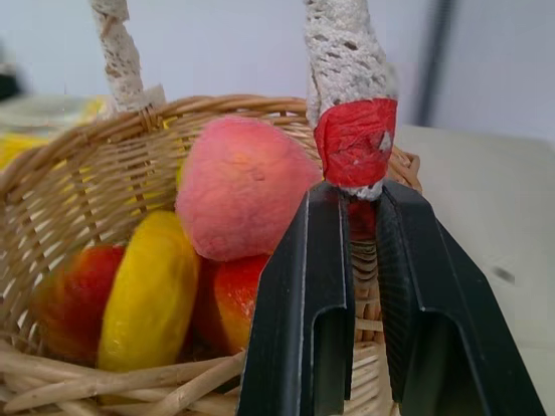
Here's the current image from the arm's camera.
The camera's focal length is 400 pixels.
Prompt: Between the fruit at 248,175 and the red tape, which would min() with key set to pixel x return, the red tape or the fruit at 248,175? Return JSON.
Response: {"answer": "the fruit"}

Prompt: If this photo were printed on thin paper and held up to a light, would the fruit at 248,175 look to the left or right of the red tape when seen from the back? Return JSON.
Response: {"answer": "right"}

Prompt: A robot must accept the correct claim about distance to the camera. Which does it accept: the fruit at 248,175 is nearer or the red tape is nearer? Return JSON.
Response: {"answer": "the red tape is nearer"}

